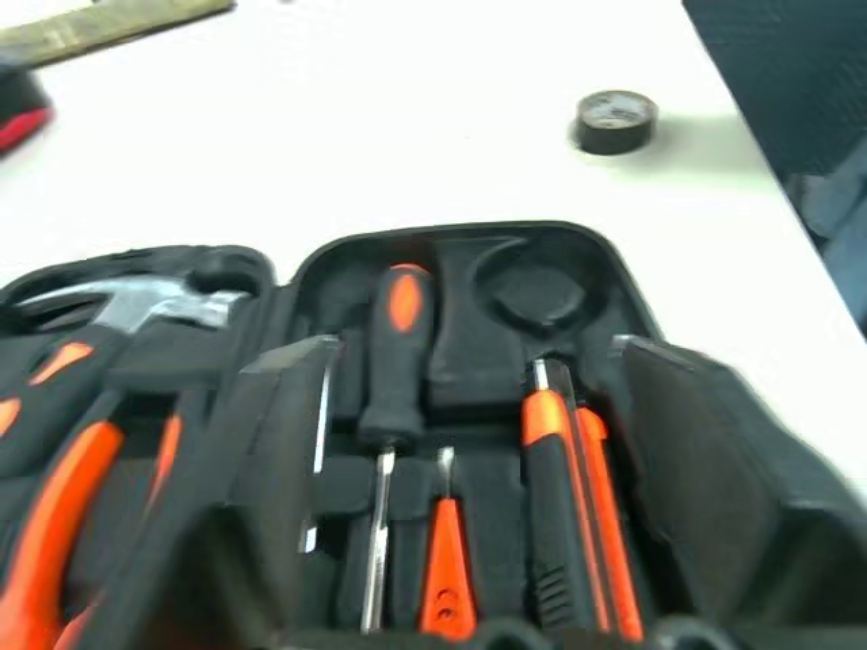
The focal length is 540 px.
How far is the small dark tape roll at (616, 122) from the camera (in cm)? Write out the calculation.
Actual span ≈ 4.6 cm
Edges: (576, 122), (654, 122)
Apparent span = 654 - 576 = 78 px
Distance = focal length * actual span / apparent span = 540 * 4.6 / 78 = 31.8 cm
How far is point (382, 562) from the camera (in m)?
0.15
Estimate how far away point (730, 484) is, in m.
0.07
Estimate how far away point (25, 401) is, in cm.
19.0
